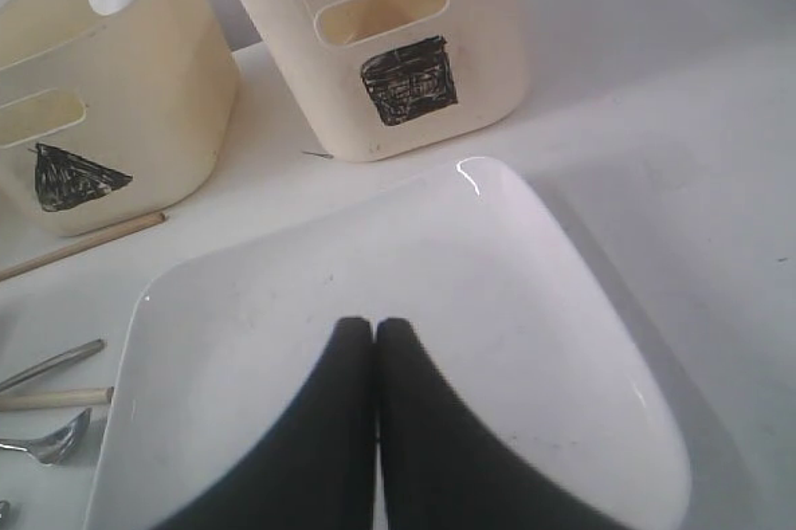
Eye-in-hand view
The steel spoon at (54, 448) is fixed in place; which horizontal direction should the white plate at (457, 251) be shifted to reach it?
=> left
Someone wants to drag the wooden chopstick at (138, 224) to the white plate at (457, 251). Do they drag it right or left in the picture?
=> right
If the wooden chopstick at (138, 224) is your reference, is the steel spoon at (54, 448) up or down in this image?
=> down
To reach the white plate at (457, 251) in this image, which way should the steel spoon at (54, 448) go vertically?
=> up
